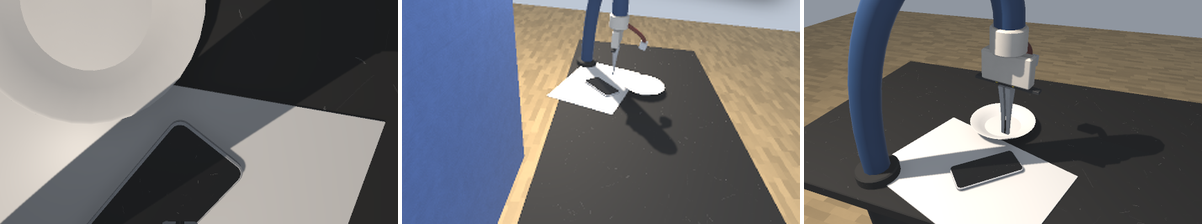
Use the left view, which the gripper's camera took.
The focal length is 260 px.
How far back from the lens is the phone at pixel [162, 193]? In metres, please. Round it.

Maybe 0.21 m.

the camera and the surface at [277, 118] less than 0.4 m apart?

Yes.

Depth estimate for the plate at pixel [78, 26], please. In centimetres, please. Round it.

It's roughly 18 cm from the lens.

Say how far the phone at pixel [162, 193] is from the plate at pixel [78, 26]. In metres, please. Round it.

My estimate is 0.14 m.

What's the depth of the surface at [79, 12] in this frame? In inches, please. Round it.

It's 7 in away.

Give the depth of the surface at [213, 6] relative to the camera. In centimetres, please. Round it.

Close to 19 cm.

